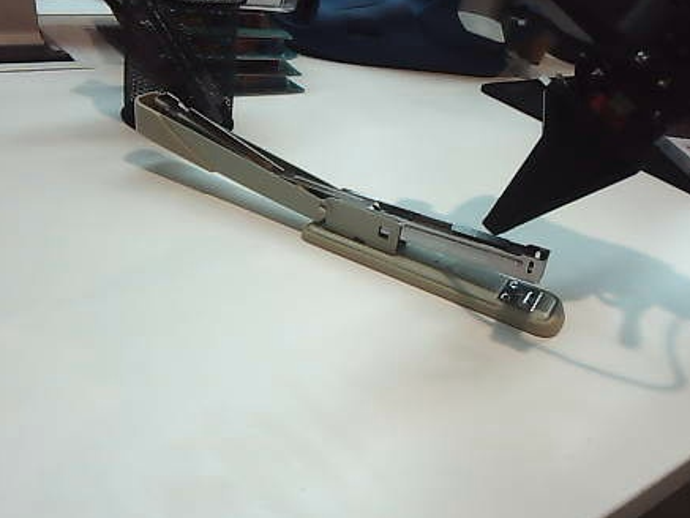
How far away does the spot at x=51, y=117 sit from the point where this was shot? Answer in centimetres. 53.2
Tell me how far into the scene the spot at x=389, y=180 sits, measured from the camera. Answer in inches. 21.0
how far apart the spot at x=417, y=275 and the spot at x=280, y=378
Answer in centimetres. 12.1
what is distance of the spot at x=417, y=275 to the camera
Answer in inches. 16.3
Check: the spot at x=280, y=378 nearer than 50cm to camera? Yes.
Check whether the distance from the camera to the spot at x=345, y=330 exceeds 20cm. Yes.
